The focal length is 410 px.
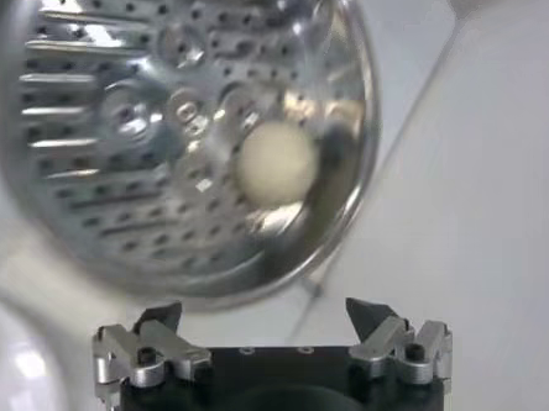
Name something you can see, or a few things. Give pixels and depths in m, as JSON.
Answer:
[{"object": "baozi", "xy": [278, 158], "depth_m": 0.340}, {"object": "steamer", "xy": [98, 130], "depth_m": 0.297}]

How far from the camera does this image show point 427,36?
71.4 cm

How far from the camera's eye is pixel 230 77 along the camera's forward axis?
0.36 metres

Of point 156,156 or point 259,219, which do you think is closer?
point 156,156

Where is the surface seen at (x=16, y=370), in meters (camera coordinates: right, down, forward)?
(-0.252, 0.162, 0.375)

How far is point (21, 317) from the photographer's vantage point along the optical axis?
0.39m

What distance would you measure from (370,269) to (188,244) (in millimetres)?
336

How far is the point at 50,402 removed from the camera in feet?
1.26

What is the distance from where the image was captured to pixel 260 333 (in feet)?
1.79

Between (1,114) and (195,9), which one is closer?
(1,114)

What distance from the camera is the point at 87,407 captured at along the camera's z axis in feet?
1.40

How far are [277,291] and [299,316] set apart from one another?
296 mm

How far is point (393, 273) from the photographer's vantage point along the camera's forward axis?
56.6 cm

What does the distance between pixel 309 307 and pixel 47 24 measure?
466 mm

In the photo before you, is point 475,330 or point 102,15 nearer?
point 102,15

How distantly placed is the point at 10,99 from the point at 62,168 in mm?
55

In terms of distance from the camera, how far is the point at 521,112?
0.55 metres

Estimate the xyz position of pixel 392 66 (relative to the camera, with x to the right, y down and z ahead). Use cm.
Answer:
(18.9, -22.4, 67.3)
